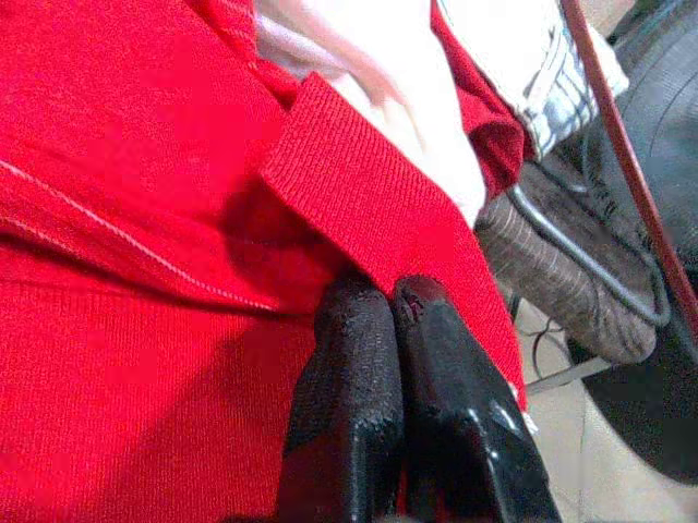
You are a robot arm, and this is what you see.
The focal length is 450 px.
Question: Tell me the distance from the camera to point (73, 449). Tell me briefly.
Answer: By my estimate, point (73, 449) is 3.2 inches from the camera.

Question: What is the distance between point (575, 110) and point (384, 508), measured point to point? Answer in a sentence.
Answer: Point (384, 508) lies at a distance from point (575, 110) of about 10.3 inches.

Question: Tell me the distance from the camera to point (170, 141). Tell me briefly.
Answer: Measured from the camera, point (170, 141) is 3.5 inches away.

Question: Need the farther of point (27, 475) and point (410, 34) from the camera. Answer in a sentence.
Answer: Of point (27, 475) and point (410, 34), the one farther from the camera is point (410, 34).

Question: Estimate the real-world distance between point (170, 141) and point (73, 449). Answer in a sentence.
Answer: The vector from point (170, 141) to point (73, 449) has a length of 2.4 inches.

